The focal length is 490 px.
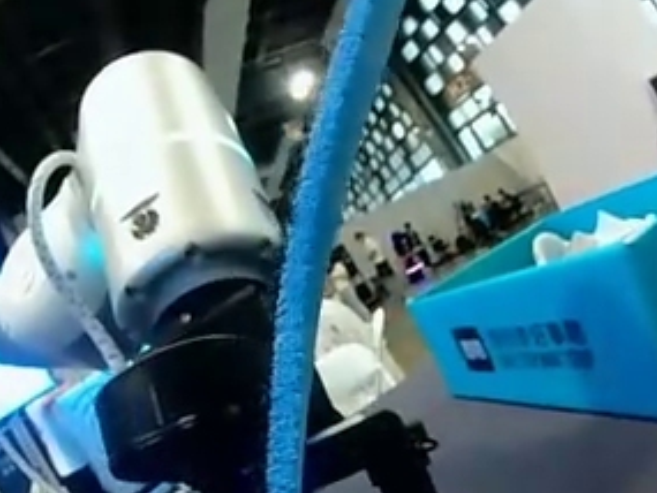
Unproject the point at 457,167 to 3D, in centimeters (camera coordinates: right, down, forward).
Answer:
(201.2, -131.8, 744.3)

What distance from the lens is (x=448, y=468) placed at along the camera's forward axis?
428mm

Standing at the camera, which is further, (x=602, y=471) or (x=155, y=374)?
(x=602, y=471)

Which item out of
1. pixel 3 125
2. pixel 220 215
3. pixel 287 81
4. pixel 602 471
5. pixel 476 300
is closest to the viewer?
pixel 220 215

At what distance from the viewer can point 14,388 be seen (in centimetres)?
145.9

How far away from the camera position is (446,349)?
57.6 centimetres

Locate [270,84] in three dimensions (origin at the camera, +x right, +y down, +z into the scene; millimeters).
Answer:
(-829, -2583, 7295)

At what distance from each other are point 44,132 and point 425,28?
564.7cm

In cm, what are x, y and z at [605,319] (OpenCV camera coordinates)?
(21.3, 4.2, 32.9)

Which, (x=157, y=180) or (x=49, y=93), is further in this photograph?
(x=49, y=93)

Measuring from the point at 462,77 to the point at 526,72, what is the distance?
151.7cm

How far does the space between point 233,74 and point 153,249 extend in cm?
694.3

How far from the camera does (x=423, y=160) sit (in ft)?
25.365

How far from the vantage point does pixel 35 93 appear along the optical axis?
4.896 m

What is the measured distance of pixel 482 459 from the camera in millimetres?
408

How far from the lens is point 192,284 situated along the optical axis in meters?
0.205

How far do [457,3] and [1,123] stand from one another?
623.4 centimetres

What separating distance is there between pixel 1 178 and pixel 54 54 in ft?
6.210

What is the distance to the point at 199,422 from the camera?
0.154 m

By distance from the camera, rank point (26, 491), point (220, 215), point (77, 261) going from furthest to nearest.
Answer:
point (26, 491) → point (77, 261) → point (220, 215)

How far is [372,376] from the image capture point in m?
1.587

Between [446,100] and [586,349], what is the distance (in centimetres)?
756.7

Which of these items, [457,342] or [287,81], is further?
[287,81]
